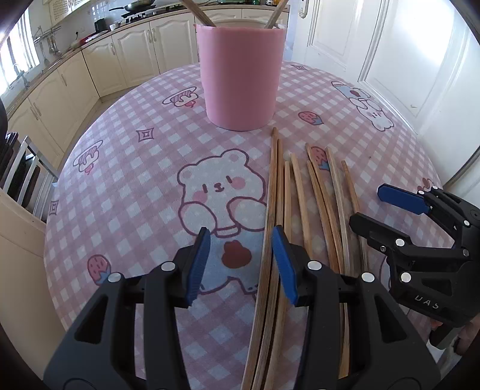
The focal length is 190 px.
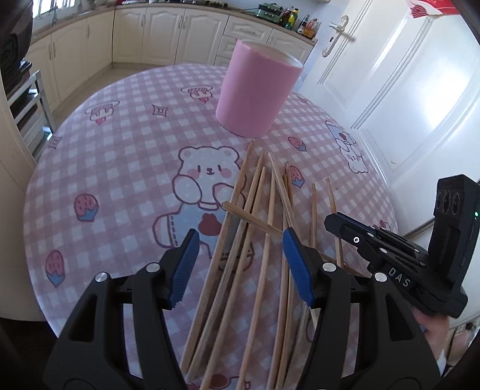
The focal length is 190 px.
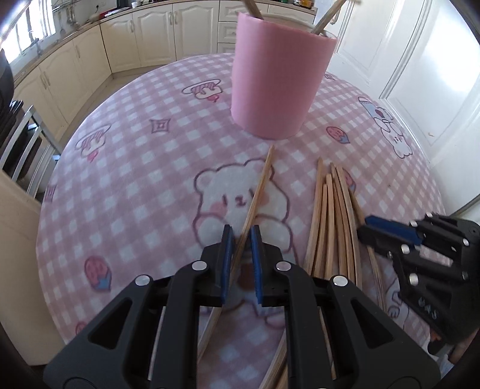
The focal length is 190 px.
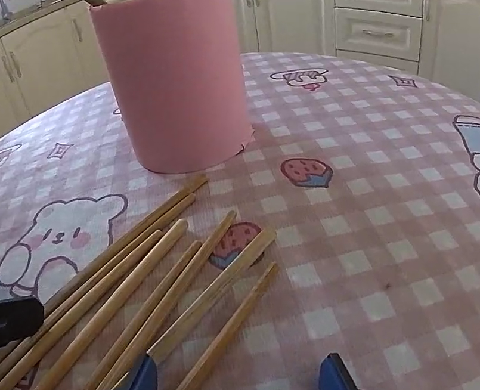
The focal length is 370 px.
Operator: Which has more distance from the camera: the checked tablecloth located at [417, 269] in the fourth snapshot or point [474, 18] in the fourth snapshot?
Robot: point [474, 18] in the fourth snapshot
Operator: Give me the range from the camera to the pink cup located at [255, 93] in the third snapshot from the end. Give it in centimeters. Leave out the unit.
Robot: 18.0
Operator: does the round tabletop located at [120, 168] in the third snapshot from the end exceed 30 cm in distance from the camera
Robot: no
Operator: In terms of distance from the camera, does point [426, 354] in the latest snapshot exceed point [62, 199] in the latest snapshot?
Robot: no
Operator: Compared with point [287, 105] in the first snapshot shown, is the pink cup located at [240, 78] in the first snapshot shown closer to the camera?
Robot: yes
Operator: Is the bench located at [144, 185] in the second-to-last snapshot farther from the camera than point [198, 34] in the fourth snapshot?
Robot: no
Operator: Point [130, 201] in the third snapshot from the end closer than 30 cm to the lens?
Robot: yes
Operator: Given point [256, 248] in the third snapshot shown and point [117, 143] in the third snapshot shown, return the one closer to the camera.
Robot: point [256, 248] in the third snapshot shown
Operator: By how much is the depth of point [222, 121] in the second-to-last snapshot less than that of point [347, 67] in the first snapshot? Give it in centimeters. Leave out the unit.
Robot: 24.4
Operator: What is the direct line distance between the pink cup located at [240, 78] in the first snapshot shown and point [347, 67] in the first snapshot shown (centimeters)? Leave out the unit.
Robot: 52.0
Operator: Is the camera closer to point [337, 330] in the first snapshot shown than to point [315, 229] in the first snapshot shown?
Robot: yes
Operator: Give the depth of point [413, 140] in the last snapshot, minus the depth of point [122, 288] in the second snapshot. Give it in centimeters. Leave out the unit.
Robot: 16.3
